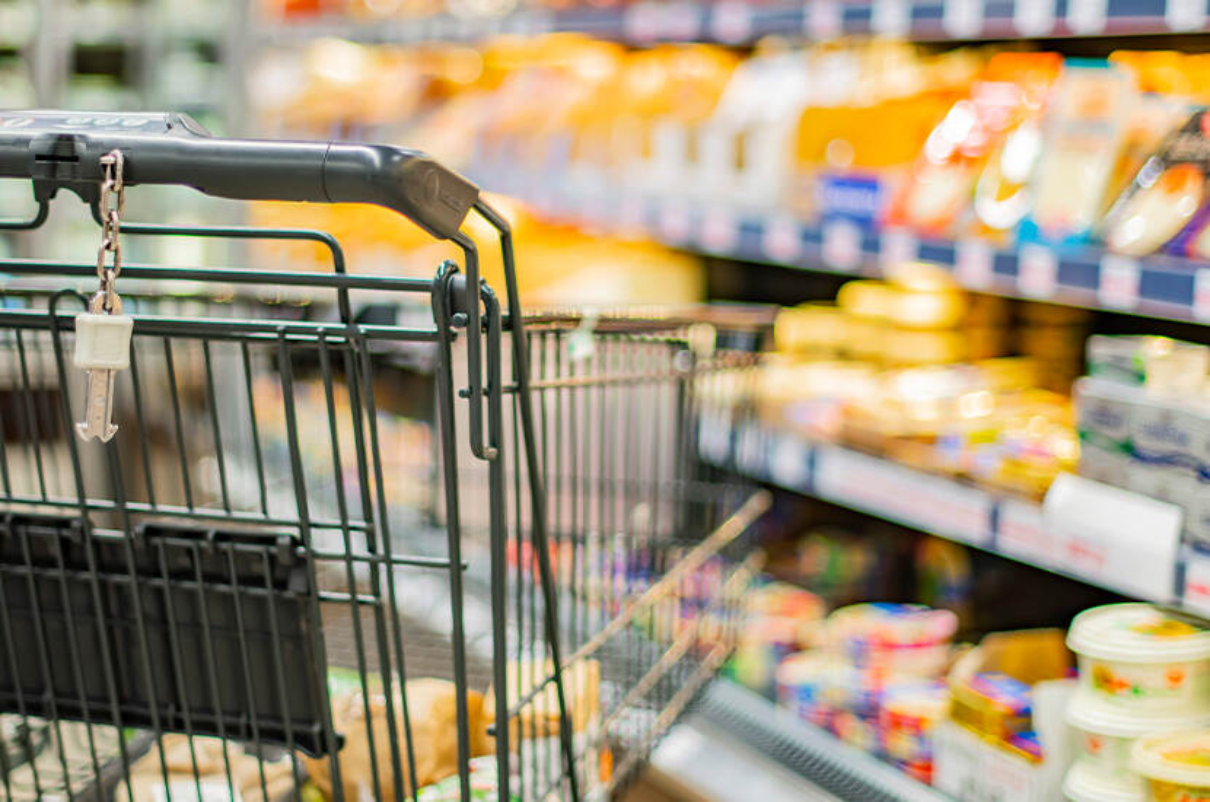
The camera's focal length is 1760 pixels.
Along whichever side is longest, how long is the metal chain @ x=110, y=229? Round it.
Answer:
0.1 metres.
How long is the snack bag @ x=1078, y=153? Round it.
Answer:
0.2 metres.
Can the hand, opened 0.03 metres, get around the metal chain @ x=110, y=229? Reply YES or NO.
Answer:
YES.
